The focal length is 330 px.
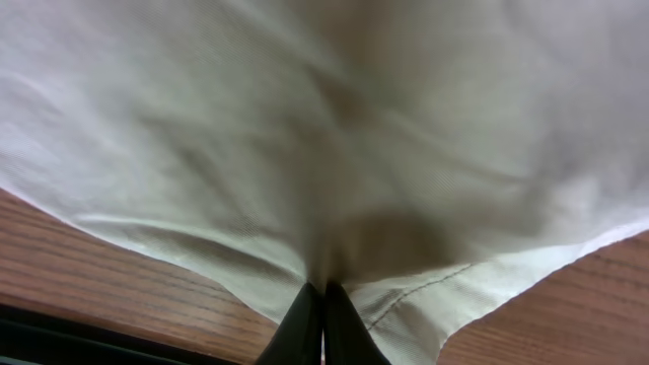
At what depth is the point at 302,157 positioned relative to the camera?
0.096 metres

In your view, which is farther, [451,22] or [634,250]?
[634,250]

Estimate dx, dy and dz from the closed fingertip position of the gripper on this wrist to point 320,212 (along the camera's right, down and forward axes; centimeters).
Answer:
(0.0, -2.5, 0.9)

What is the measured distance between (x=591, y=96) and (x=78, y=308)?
0.204 metres

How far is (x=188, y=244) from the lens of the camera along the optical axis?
0.366ft

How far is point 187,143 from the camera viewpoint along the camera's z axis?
96mm

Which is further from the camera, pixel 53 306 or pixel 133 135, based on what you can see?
pixel 53 306

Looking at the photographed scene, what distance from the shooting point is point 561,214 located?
98mm

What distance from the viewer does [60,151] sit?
0.098 metres

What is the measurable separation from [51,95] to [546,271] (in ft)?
0.534

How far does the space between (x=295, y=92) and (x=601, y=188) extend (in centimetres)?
9.0

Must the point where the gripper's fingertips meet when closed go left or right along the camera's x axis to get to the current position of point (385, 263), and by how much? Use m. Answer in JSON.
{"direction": "right", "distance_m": 0.022}

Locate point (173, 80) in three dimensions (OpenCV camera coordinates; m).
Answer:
(-0.039, -0.027, 0.087)

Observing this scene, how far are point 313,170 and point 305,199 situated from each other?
1.0 centimetres

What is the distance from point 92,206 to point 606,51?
0.149 metres

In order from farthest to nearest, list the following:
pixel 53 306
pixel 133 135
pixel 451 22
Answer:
1. pixel 53 306
2. pixel 133 135
3. pixel 451 22

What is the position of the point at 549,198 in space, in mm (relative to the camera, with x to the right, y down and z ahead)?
(67, 5, 96)

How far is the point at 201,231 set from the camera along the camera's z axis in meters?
0.109

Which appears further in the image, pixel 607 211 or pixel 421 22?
pixel 607 211

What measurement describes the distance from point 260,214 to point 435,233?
2.22 inches

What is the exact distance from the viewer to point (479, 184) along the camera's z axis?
9.6cm

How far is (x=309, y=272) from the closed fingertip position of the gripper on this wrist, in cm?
2.0

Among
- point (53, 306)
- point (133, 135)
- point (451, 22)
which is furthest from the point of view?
point (53, 306)

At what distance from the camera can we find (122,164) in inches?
3.91

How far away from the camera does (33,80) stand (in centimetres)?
8.8

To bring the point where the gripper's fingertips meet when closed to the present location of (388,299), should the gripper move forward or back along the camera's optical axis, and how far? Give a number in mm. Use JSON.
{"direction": "forward", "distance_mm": 26}

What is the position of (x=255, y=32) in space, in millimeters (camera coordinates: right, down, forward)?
(-16, -36, 79)
